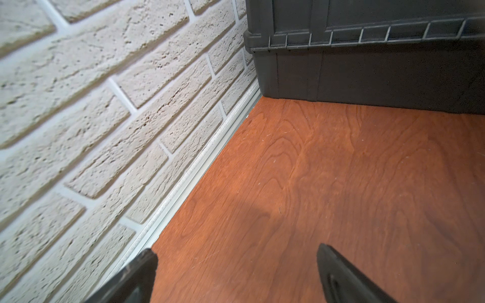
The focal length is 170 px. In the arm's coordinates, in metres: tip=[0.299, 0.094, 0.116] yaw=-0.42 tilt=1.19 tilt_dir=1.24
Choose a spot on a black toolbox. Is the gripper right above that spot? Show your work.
Black toolbox: at (396, 54)
Going straight down, the gripper lands at: (263, 278)
Gap right in the image ≈ 0.195 m
Gap up in the image ≈ 0.200 m
Image right, in the arm's axes = (cos(yaw), sin(yaw)) = (cos(-0.42), sin(-0.42)) = (0.913, -0.408)
Image up, in the arm's axes = (-sin(yaw), cos(yaw)) = (0.408, 0.913)
Move = gap right × image right + gap up × image up = 0.195 × (0.913, -0.408) + 0.200 × (0.408, 0.913) = (0.260, 0.103) m
Target = tip + move = (0.299, 0.094) + (0.260, 0.103) = (0.559, 0.197) m
Distance to move = √(0.260² + 0.103²) = 0.280 m
Lined up (within 0.02 m)? 0.280 ≥ 0.02, so no
